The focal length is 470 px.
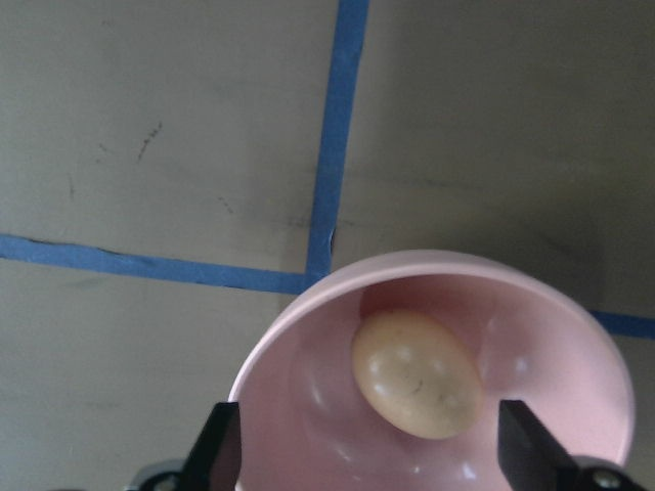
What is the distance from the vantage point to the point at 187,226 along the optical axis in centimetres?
18.9

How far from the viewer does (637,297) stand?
0.20 m

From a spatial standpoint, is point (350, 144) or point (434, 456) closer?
point (350, 144)

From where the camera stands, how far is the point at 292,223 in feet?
0.61

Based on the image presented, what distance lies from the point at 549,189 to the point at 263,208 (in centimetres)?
11.1

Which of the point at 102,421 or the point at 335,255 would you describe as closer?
the point at 335,255

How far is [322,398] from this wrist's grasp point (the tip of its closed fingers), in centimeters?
3.5

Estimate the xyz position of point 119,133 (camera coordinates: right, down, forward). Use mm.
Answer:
(-80, -42, 178)

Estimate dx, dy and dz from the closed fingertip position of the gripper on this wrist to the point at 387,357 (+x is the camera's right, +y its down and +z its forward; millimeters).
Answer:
(10, -14, 27)

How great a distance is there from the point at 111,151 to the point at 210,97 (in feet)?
0.14

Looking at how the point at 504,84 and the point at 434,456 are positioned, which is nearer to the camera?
the point at 504,84

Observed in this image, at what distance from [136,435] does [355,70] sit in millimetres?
195

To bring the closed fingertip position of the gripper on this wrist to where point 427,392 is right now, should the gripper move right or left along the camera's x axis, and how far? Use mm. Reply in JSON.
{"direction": "right", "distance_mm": 26}

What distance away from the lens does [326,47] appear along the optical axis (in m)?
0.17

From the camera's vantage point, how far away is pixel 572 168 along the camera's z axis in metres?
0.18

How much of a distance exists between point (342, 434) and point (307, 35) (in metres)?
0.16

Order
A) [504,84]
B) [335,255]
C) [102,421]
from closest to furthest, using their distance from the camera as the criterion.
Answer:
[504,84] → [335,255] → [102,421]

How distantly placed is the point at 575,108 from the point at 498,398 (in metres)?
0.12

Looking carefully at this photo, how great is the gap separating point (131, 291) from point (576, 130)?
188 millimetres

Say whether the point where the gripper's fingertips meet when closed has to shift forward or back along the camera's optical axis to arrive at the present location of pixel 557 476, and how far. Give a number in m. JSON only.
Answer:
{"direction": "back", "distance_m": 0.050}

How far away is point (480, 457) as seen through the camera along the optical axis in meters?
0.20

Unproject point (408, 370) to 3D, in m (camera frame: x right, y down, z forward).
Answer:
(0.030, 0.050, 0.188)

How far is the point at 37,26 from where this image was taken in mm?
164

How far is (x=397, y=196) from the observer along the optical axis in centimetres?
18.4

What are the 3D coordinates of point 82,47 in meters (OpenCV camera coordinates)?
(-0.088, -0.070, 0.167)

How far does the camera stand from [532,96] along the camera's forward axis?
0.17m

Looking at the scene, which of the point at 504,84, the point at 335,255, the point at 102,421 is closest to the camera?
the point at 504,84
